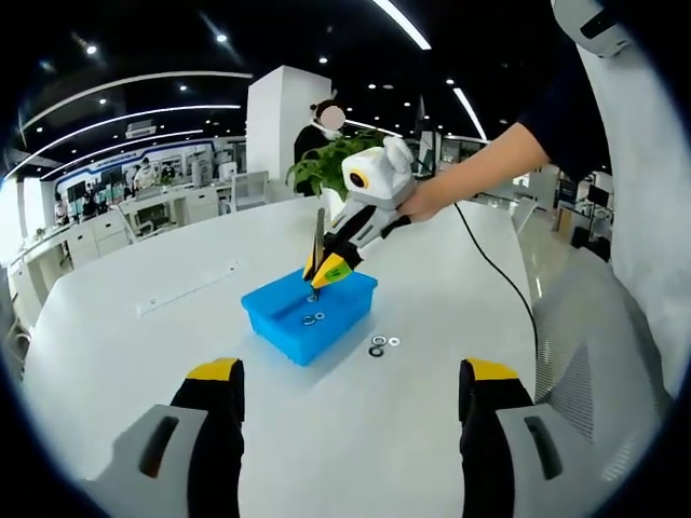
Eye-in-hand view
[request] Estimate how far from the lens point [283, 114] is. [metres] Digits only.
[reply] 2.74
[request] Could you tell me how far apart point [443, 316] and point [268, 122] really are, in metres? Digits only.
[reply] 3.61
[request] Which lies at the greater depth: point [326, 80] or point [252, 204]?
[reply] point [326, 80]
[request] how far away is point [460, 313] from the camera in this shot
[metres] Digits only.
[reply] 0.34
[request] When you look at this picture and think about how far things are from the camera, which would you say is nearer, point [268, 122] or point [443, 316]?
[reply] point [443, 316]
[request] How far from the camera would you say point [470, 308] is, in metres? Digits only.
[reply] 0.36
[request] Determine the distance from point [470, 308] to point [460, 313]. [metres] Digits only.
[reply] 0.03
